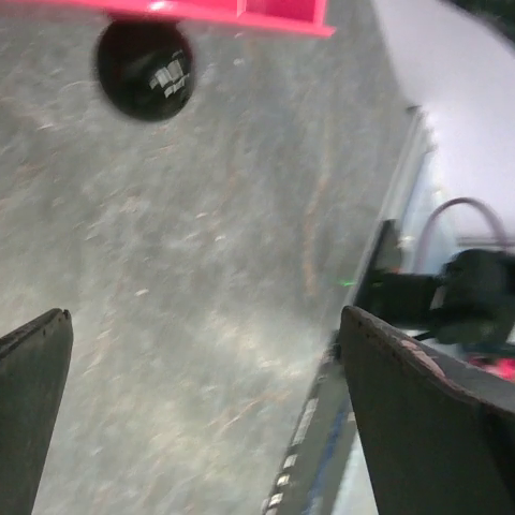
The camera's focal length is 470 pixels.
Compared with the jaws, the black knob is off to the left.
